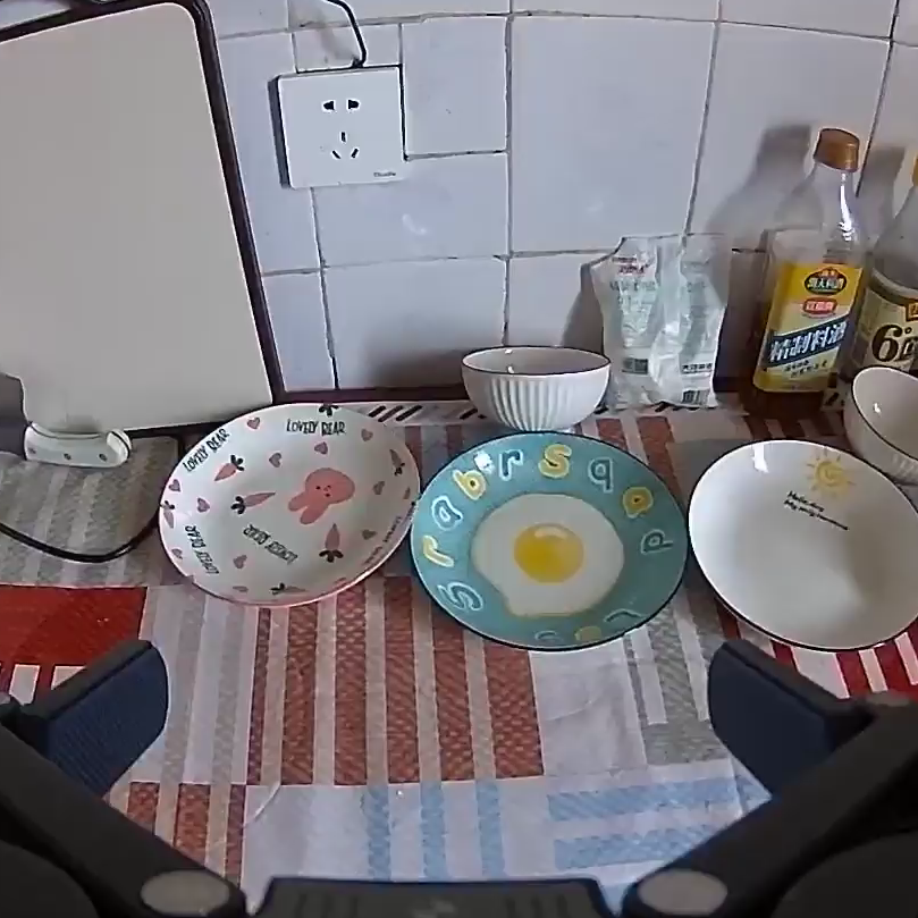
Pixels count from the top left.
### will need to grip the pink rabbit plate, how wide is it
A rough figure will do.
Approximately 197 mm.

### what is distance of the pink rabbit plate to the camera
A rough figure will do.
659 mm.

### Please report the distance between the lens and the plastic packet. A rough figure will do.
That's 674 mm.

